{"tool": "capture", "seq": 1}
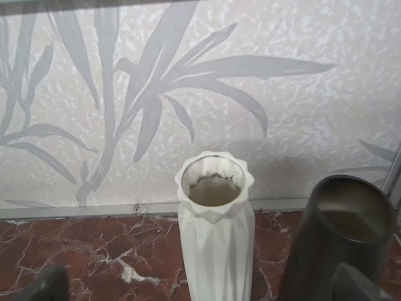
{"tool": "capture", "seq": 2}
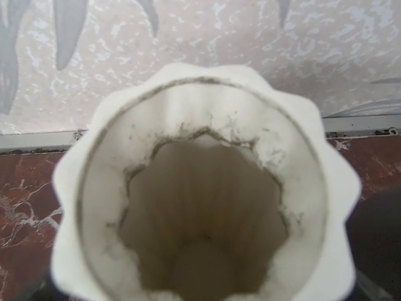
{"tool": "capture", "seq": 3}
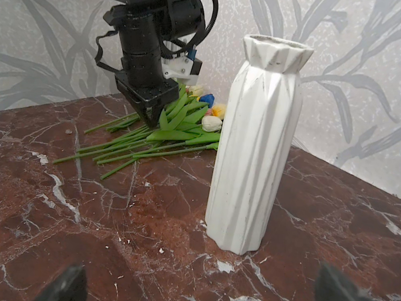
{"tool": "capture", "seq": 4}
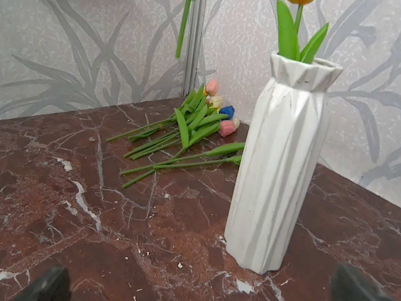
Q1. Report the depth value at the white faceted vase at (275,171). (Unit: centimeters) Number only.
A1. 28.9

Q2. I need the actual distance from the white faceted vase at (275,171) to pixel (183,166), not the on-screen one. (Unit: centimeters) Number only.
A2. 25.8

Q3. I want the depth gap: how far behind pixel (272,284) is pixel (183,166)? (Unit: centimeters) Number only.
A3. 18.1

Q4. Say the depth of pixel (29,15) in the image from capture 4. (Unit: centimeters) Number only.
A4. 58.4

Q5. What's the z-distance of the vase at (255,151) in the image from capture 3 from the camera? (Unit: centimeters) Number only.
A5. 29.2

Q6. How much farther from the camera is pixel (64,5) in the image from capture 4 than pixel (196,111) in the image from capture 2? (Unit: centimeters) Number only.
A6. 53.3

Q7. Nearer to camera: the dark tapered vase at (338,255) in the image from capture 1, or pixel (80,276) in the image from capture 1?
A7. dark tapered vase at (338,255) in the image from capture 1

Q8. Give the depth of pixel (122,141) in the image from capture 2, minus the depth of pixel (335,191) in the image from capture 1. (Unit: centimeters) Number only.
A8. -19.9

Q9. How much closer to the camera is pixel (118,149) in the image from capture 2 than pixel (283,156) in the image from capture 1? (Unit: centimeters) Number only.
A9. 41.4

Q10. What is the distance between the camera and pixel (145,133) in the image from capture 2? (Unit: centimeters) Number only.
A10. 8.2

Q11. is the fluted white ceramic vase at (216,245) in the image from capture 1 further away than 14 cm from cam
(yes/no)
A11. yes

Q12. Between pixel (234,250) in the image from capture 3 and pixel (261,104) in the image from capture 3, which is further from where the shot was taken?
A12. pixel (234,250) in the image from capture 3

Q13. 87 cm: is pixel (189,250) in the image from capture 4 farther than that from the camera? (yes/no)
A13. no

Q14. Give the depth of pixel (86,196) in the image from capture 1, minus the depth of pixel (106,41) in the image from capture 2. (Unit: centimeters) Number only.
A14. 30.0

